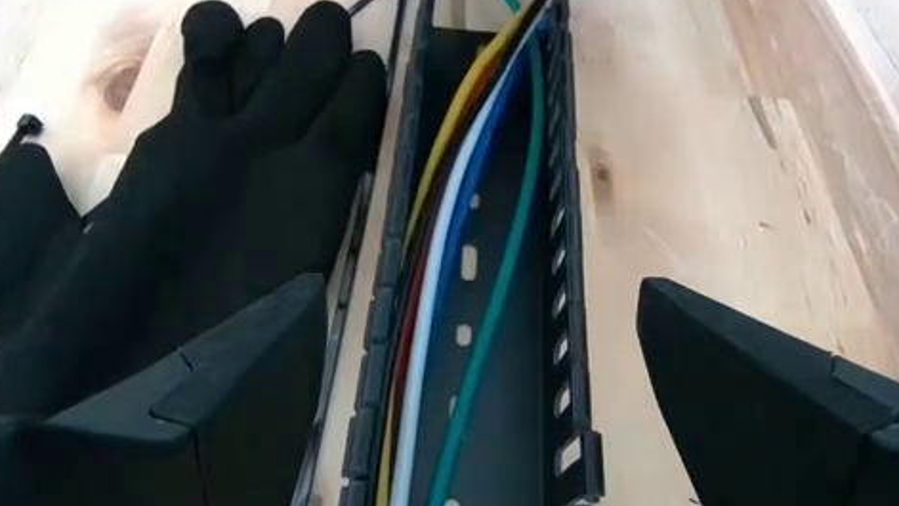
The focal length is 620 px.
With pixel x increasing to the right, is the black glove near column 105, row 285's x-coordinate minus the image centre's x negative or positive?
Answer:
negative
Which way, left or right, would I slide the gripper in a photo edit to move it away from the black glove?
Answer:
right
